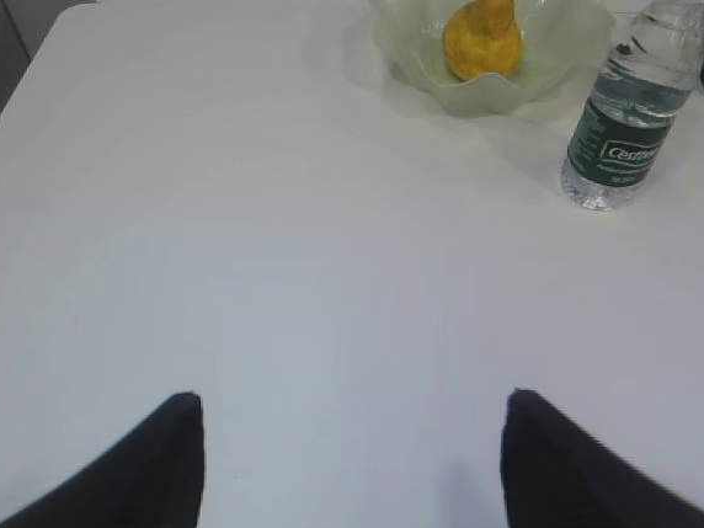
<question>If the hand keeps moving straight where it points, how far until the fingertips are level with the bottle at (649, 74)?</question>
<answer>29.7 cm.</answer>
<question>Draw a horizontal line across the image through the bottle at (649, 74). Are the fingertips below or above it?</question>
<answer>Below.</answer>
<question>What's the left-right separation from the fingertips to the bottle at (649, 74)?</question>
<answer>18.6 cm right.</answer>
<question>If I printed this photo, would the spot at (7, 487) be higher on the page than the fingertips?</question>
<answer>No.</answer>
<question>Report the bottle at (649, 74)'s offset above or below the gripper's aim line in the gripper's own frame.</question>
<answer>5.3 cm up.</answer>
